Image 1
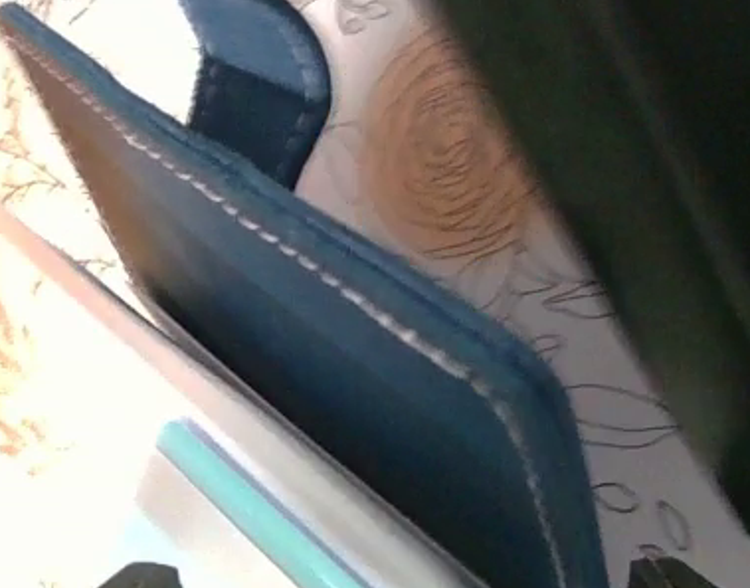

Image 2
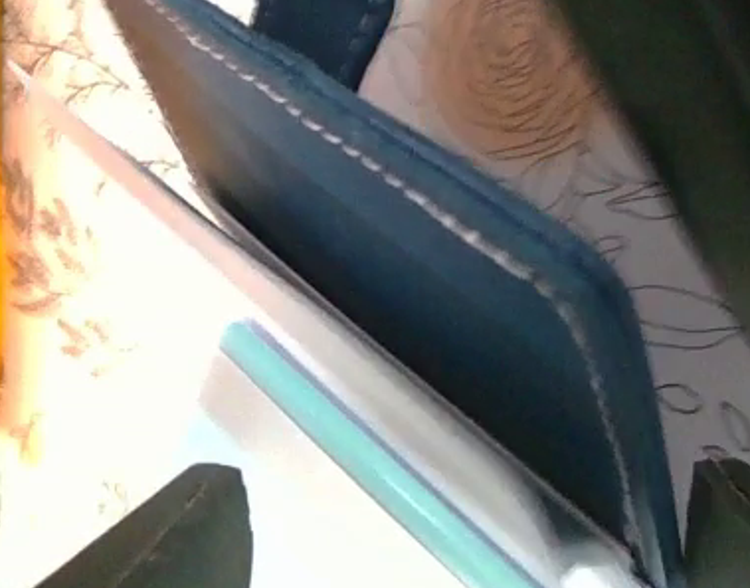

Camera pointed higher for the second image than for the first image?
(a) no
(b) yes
(a) no
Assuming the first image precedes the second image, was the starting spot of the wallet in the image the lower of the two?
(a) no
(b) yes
(b) yes
